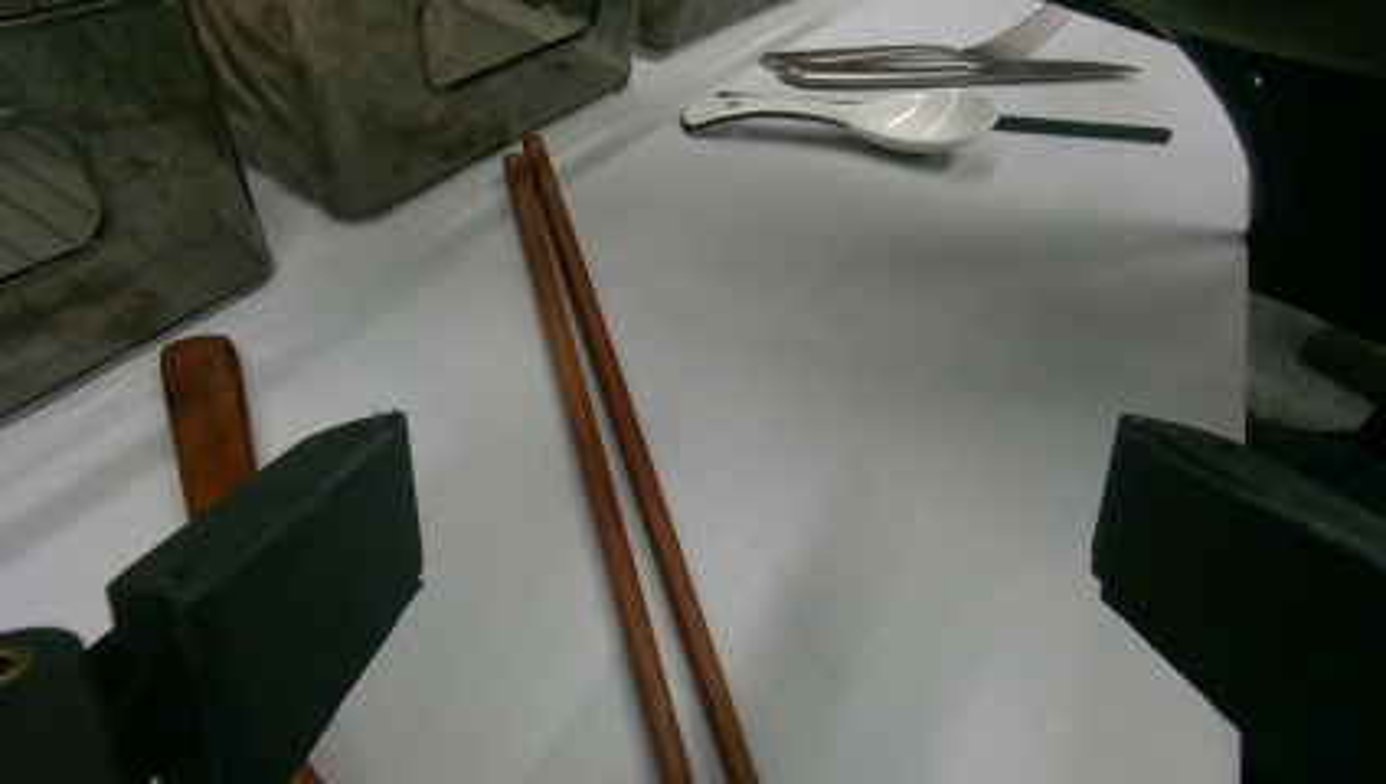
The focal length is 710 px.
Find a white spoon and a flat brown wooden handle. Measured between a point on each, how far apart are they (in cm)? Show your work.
White spoon: at (913, 115), depth ≈ 30.5 cm
Flat brown wooden handle: at (204, 419), depth ≈ 15.9 cm
Gap across the image ≈ 24.1 cm
Depth gap = 30.5 - 15.9 = 14.6 cm
Total distance = sqrt(gap across the image^2 + depth gap^2) = sqrt(24.1^2 + 14.6^2) = 28.2 cm
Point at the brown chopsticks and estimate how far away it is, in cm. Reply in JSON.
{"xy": [593, 445], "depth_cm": 17.5}
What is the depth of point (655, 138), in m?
0.28
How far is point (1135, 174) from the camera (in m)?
0.33
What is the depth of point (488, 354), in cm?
19.4
